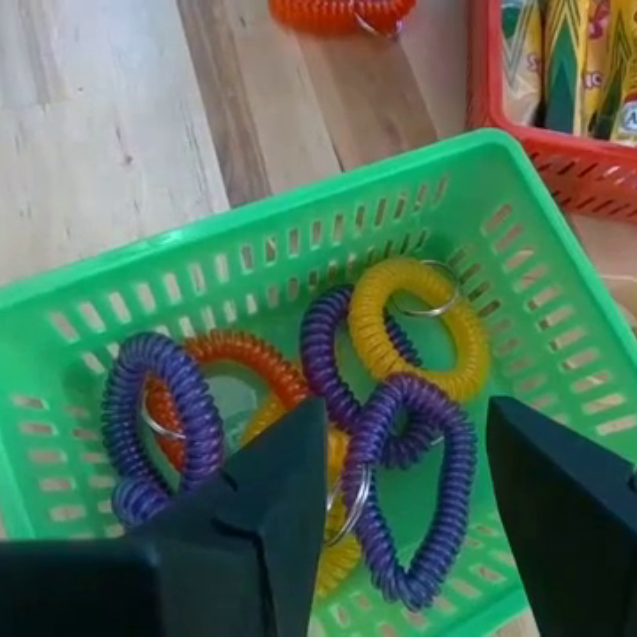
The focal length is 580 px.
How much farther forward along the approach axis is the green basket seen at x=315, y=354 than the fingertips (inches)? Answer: 2.5
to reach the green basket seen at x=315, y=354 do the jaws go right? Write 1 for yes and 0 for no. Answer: 0
